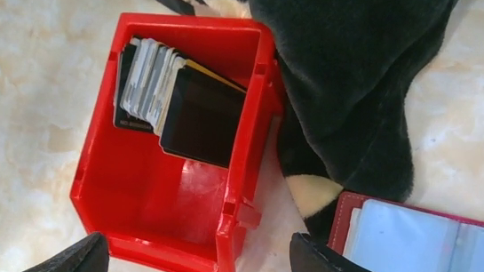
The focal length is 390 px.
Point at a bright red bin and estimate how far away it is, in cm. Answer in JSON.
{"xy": [172, 211], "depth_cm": 32.6}
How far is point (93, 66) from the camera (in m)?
0.381
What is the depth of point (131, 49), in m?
0.277
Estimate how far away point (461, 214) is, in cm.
25.7
